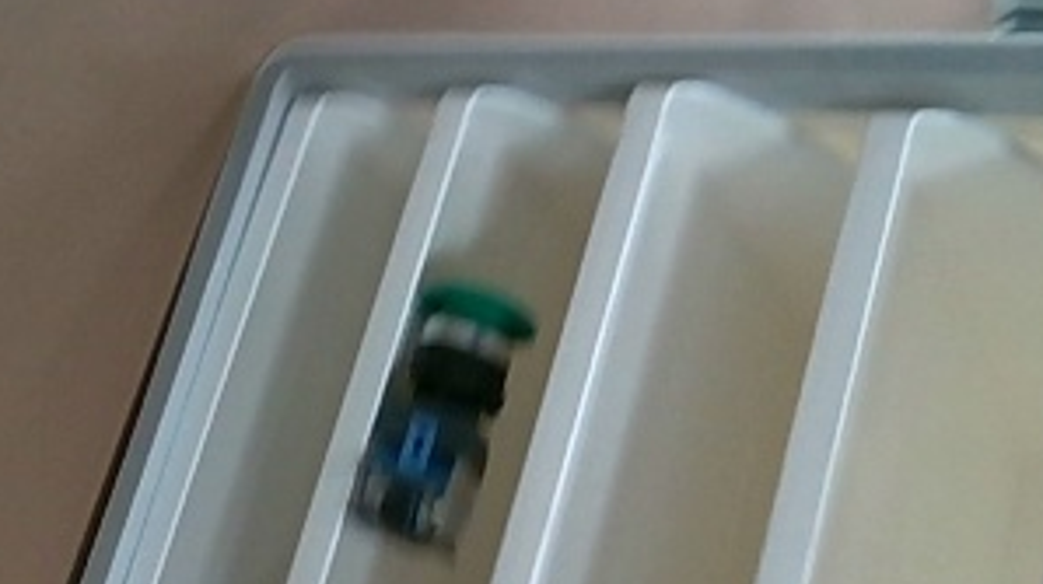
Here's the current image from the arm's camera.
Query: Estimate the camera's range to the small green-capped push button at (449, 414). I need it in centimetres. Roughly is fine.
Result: The small green-capped push button at (449, 414) sits about 40 centimetres away.
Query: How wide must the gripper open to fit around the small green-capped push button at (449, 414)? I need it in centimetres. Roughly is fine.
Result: Approximately 3 centimetres.
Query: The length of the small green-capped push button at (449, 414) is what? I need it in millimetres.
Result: Best guess, 80 millimetres.
